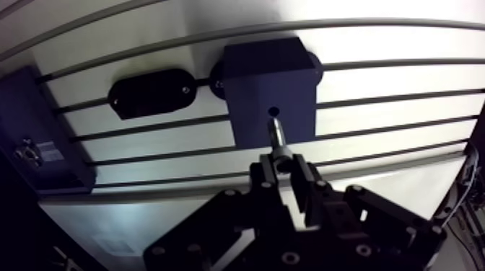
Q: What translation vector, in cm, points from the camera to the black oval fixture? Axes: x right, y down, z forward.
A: [-8.5, -4.8, 28.3]
